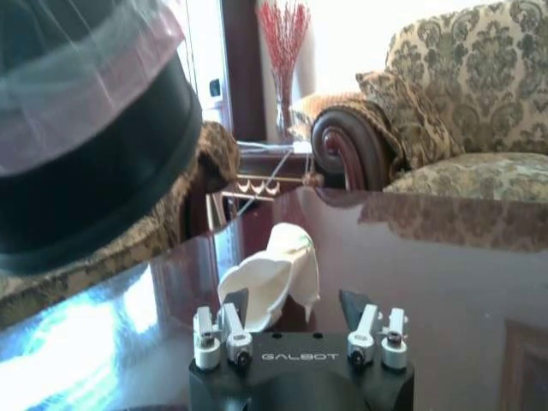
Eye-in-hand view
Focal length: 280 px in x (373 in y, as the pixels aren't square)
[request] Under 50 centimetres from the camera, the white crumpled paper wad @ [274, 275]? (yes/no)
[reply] Yes
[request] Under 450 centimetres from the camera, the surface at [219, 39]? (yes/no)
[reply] Yes
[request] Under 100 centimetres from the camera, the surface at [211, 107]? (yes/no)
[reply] No
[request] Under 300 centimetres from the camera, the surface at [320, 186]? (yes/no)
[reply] Yes
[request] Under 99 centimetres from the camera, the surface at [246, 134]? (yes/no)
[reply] No
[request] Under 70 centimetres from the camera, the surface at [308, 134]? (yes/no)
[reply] No
